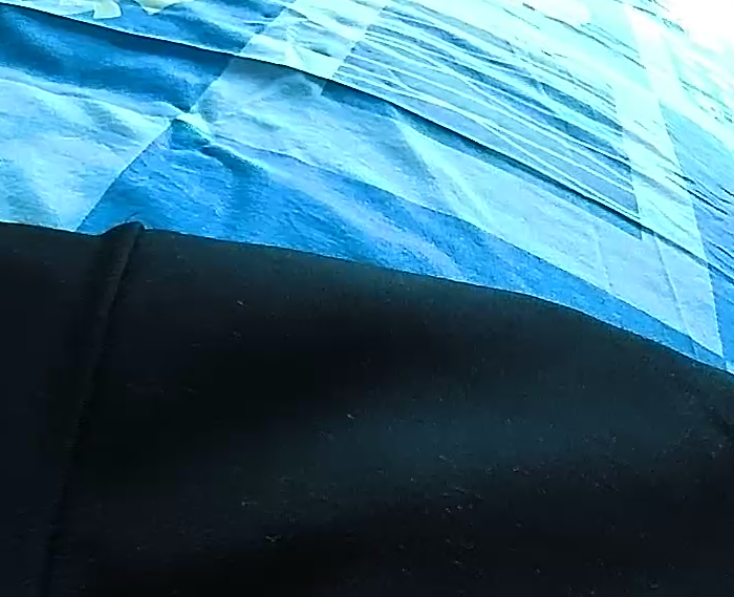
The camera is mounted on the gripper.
If you measured from the camera, would point column 195, row 444 or point column 555, row 16 be closer?
Of point column 195, row 444 and point column 555, row 16, the lower depth value goes to point column 195, row 444.
Need the closer of point column 497, row 189 and point column 249, row 399 to the camera.
Between point column 249, row 399 and point column 497, row 189, the nearer to the camera turns out to be point column 249, row 399.
What is the depth value of point column 473, row 536 in centimeters?
Measured from the camera, point column 473, row 536 is 11.6 centimeters away.
Check which of point column 404, row 531 and point column 563, row 250 is farther from the camera.
Depth comparison of point column 404, row 531 and point column 563, row 250: the farther is point column 563, row 250.
Measure the straight-line distance from point column 563, row 250 to point column 473, row 536. Give it in centimeters.
In the real scene, point column 563, row 250 and point column 473, row 536 are separated by 13.6 centimeters, point to point.
